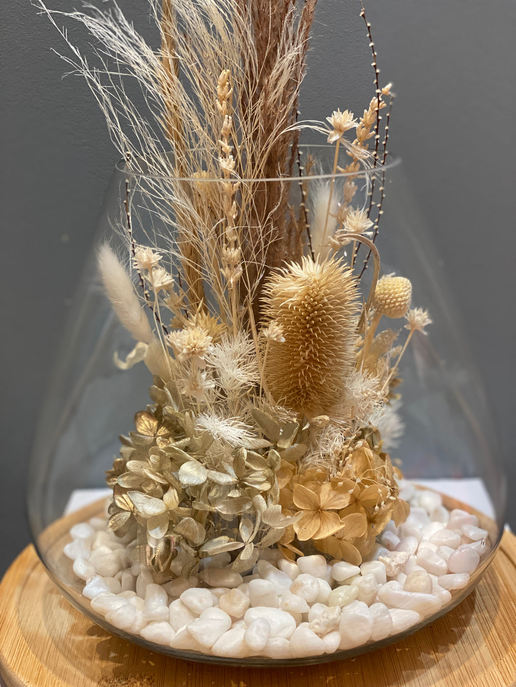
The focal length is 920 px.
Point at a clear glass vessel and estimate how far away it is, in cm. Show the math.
Pixel: (122, 394)
Endpoints: (40, 422), (469, 361)
Apparent size = √((469 - 40)² + (422 - 361)²) = 433 px
Real size ≈ 21.3 cm
Depth = focal length × real size / apparent size = 920 × 21.3 / 433 = 45.3 cm
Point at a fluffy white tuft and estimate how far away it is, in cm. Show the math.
Pixel: (123, 295)
Endpoints: (101, 246), (145, 343)
Apparent size = √((145 - 101)² + (343 - 246)²) = 107 px
Real size ≈ 4.8 cm
Depth = focal length × real size / apparent size = 920 × 4.8 / 107 = 41.3 cm
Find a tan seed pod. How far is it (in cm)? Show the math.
Pixel: (311, 334)
Endpoints: (307, 415), (315, 262)
Apparent size = √((315 - 307)² + (415 - 262)²) = 153 px
Real size ≈ 6.4 cm
Depth = focal length × real size / apparent size = 920 × 6.4 / 153 = 38.5 cm
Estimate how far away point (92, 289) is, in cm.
43.3
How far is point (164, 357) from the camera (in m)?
0.426
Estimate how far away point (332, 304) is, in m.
0.372
